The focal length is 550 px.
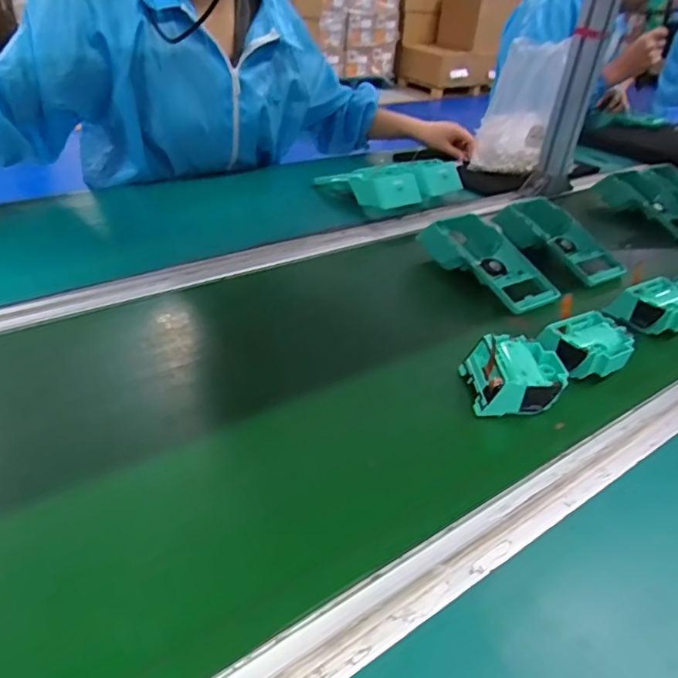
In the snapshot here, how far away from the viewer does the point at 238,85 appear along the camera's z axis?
2.866 ft

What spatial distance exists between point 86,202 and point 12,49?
0.749 feet

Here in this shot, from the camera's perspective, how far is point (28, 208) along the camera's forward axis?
0.84 meters

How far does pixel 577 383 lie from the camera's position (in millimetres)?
543

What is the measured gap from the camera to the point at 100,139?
92.2cm

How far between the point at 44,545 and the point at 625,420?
729 millimetres

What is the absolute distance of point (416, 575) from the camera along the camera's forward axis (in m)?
0.35

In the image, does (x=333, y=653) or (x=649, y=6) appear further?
(x=649, y=6)

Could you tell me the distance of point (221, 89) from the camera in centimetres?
85.8

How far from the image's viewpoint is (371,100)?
3.485ft

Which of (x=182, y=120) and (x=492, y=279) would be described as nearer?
(x=492, y=279)

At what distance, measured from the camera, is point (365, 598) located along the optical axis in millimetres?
343

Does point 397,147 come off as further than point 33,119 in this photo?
Yes

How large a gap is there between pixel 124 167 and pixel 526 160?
2.418ft

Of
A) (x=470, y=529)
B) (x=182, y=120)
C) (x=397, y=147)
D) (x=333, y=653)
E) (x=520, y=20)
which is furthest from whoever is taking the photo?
(x=520, y=20)

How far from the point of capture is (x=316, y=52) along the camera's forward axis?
102.7 centimetres

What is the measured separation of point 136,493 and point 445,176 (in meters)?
0.67

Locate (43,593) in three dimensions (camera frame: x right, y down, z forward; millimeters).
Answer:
(-387, 334, 728)

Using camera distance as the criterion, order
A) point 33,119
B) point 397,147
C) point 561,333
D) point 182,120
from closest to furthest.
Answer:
point 561,333 → point 33,119 → point 182,120 → point 397,147

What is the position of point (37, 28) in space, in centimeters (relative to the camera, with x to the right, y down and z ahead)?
(-39.8, -41.0, 73.2)

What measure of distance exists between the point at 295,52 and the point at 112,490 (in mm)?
780

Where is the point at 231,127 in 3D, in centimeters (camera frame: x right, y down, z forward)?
(-17.5, -34.4, 90.1)

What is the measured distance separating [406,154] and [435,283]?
1.617 feet
